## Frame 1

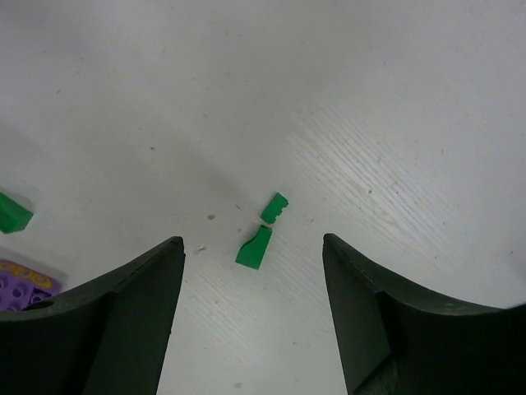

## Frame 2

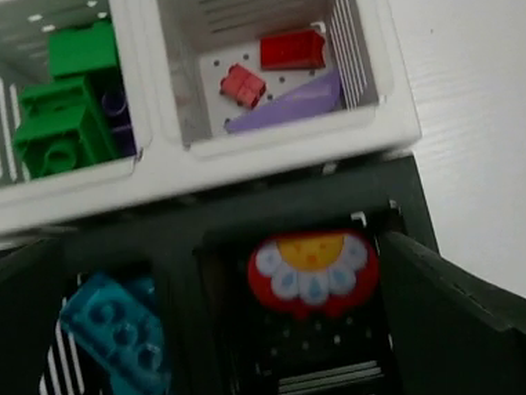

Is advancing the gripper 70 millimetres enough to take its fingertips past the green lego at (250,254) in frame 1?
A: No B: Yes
B: Yes
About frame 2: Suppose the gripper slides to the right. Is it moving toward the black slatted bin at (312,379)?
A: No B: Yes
B: Yes
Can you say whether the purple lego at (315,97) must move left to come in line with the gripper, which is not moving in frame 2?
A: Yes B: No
A: Yes
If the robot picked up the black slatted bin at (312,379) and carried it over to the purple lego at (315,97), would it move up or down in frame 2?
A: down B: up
B: up
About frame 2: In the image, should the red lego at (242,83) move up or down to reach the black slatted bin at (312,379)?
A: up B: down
B: down
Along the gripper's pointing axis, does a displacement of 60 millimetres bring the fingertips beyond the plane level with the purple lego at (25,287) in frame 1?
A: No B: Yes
B: Yes
